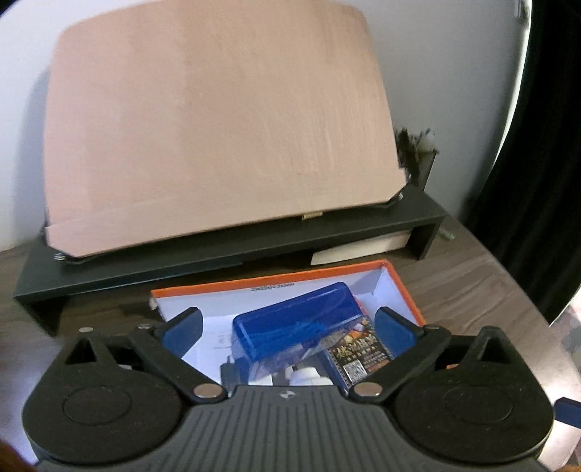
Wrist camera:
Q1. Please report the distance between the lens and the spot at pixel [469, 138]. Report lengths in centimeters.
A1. 52.1

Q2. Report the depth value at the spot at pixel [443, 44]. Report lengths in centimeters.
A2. 34.3

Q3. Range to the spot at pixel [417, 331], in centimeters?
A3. 9.7

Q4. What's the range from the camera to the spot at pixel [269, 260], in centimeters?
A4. 31.5

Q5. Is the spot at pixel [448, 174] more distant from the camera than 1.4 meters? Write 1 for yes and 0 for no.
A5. 0

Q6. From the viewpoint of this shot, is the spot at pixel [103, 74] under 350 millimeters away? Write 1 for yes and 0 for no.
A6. 1

